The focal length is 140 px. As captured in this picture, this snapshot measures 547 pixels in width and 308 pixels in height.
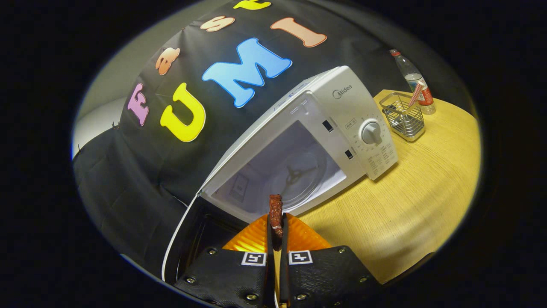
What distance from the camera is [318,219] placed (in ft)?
0.902

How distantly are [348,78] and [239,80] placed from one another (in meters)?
0.549

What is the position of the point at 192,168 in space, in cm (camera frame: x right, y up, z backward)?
(-49.8, -6.2, -71.2)

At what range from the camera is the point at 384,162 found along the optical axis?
21.2 cm

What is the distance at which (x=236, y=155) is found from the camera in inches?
8.30

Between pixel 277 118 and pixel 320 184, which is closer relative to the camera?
pixel 277 118

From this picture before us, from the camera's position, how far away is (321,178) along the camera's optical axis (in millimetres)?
311

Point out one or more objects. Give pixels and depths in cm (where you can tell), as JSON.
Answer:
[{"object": "plastic bottle", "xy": [413, 81]}, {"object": "wire basket", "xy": [402, 117]}, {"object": "wooden table", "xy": [419, 205]}, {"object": "white microwave", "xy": [342, 115], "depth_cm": 16.6}]

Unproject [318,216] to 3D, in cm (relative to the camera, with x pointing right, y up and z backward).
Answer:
(9.1, -14.5, -28.1)

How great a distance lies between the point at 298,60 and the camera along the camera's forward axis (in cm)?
46.3

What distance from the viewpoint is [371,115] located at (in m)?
0.163

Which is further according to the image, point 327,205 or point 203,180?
point 203,180

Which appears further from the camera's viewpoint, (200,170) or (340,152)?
(200,170)

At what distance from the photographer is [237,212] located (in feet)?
0.980

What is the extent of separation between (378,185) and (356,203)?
0.202ft

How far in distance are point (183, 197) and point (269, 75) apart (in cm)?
99.3

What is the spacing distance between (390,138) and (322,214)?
227mm

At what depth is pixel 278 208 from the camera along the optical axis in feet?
0.432
